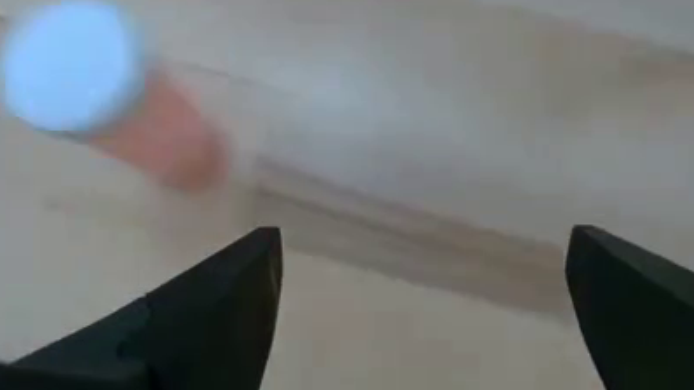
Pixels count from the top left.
nearest to cam (the point at <475, 376>|the orange-pink bottle at <108, 94>): The orange-pink bottle at <108, 94>
measured depth of the point at <492, 270>: 158 mm
distance from camera to the point at <398, 159>: 164 mm
Euclidean distance the orange-pink bottle at <108, 94> to the point at <176, 13>: 80 mm
measured depth of the point at <422, 347>: 156 mm
